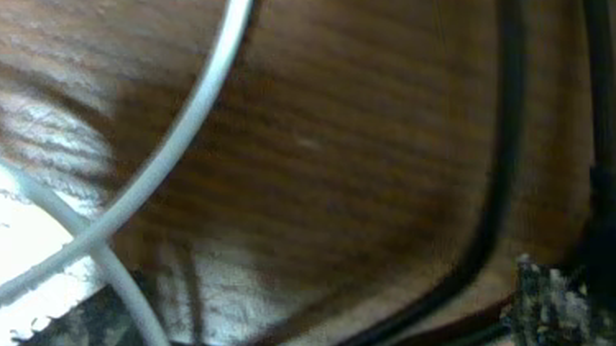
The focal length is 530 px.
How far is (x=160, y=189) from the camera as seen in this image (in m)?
0.10

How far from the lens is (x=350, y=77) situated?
0.10 metres

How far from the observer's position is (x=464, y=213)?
104 mm

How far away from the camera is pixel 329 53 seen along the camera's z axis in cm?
9.5

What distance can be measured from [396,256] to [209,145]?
1.65 inches

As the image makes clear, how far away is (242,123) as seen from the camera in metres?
0.10

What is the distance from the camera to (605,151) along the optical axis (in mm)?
103

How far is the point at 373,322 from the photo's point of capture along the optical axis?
10.8cm

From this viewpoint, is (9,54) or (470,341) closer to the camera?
(9,54)

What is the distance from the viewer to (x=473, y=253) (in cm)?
10.6

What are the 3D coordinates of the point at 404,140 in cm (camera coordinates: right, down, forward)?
(1.8, -0.6, 10.0)

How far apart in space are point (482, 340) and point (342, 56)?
64mm

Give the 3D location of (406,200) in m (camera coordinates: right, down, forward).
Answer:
(0.019, 0.005, 0.103)

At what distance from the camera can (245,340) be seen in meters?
0.10

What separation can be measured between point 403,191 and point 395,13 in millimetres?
33

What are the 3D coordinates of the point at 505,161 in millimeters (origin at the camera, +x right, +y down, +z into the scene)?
(38, -2, 103)

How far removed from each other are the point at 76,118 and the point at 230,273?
0.04 metres

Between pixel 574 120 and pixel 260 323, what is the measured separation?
2.87 inches
